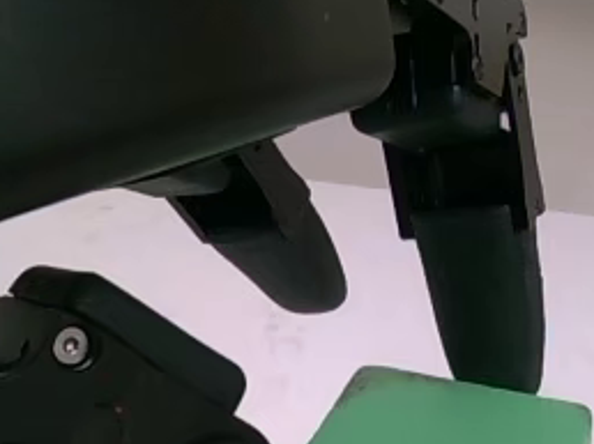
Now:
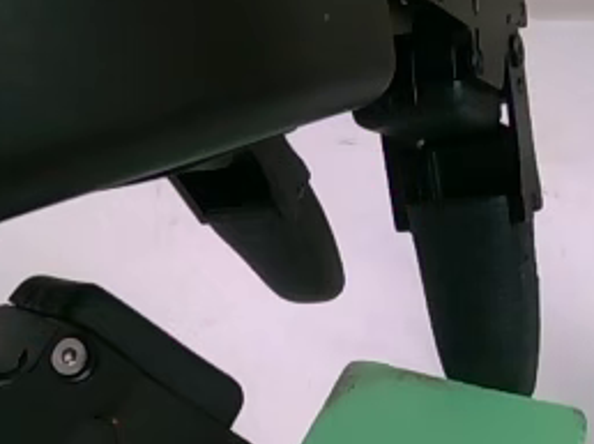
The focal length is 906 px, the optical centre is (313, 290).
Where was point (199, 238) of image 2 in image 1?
[308, 399]
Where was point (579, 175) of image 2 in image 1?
out of view
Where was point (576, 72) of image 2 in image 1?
out of view
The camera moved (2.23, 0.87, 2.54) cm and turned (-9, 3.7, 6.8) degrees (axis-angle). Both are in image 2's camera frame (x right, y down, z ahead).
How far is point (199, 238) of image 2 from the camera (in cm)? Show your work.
In image 1: (308, 399)
Lens distortion: small
Corrected for the turn = (308, 399) rotated by (9, -3.7, -6.8) degrees = (254, 260)
Shift in x = 254 - 199 = 55 px
Pixels from centre = 254 - 313 = -59 px
Depth = (focal length * move right - pixels from centre * move ahead) / shift = (906 * 2.23 - (-59) * 2.54) / 55 = (2020.38 - (-149.86)) / 55 = 2170.24 / 55 = 39.5 cm
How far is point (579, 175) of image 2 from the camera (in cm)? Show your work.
In image 1: out of view, so can't triangulate
Estimated depth ~ 42.0 cm
